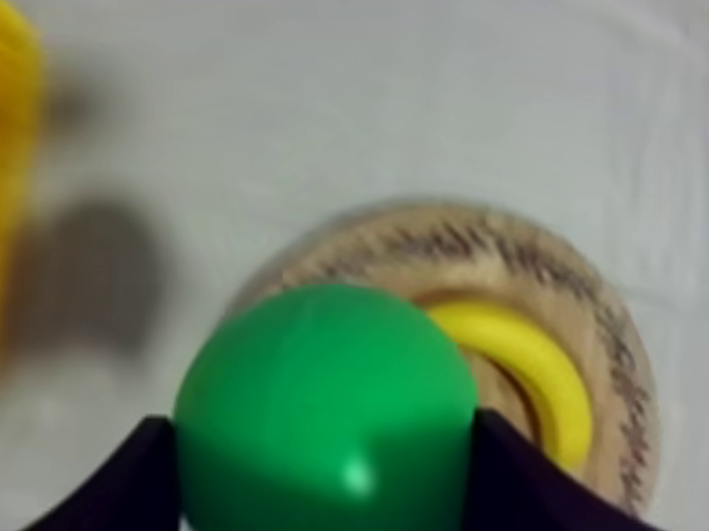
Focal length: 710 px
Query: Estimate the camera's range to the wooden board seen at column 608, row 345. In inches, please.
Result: About 18.1 inches.
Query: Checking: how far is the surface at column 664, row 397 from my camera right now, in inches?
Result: About 19.2 inches.
